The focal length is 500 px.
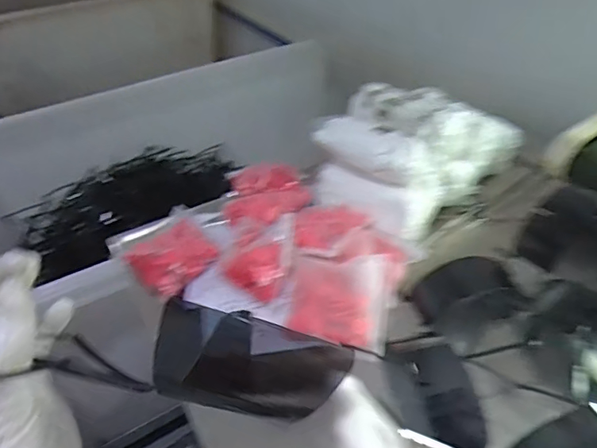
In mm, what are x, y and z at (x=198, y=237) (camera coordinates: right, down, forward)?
(-153, 21, 756)

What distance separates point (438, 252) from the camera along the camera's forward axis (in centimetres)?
75.2

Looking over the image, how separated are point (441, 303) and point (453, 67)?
123.5 centimetres

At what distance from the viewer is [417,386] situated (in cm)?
60.6

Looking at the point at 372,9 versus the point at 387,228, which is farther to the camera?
the point at 372,9

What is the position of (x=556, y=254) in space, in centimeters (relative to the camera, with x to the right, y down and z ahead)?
(34.5, 4.1, 66.3)

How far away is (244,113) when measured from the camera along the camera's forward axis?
173.5cm

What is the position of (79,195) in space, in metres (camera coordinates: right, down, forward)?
(-0.623, -0.080, 1.415)

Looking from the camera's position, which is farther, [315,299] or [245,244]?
[245,244]

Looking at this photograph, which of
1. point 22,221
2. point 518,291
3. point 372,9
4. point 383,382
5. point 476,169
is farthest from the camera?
point 372,9

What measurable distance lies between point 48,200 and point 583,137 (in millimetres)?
1305

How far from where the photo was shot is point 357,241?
0.719 metres

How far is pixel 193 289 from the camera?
0.716 m

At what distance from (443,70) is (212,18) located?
1325 millimetres

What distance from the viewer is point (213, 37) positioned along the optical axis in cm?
256.3

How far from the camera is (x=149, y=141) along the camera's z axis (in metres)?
1.757

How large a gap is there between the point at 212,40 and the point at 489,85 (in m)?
1.507

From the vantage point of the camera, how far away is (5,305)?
0.721 feet

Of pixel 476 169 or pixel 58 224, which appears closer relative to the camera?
pixel 476 169

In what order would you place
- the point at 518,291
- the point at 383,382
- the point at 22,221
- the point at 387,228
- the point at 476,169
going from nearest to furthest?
the point at 383,382, the point at 518,291, the point at 387,228, the point at 476,169, the point at 22,221

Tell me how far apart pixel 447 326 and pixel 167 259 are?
403 mm

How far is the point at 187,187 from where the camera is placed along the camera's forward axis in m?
1.507

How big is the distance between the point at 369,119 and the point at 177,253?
37.6 centimetres
